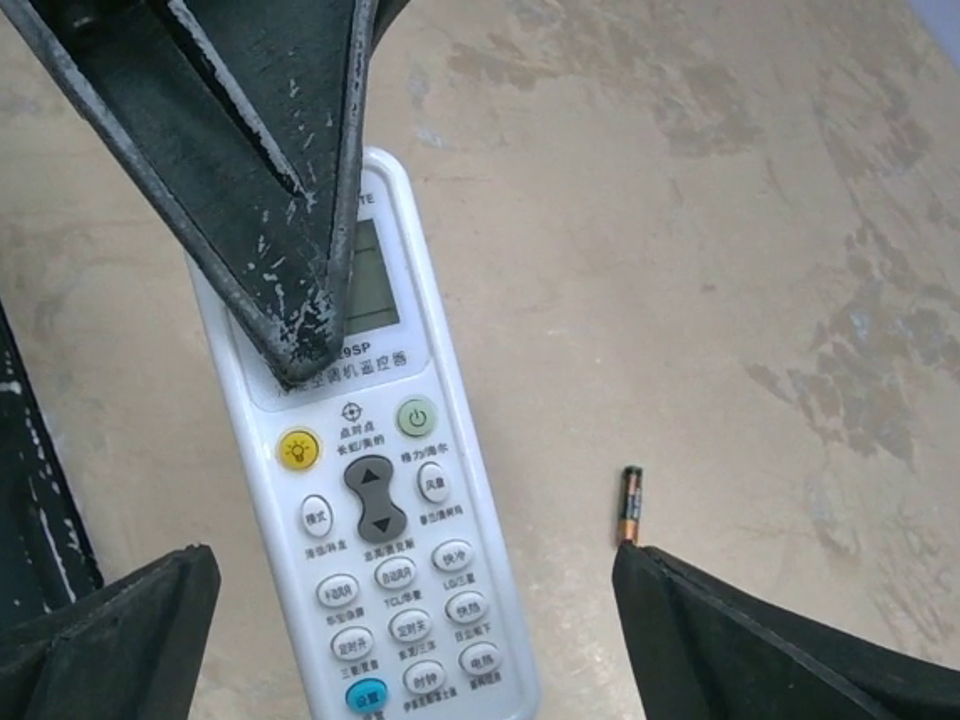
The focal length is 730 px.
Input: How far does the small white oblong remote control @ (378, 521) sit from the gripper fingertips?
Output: 0.009 metres in a straight line.
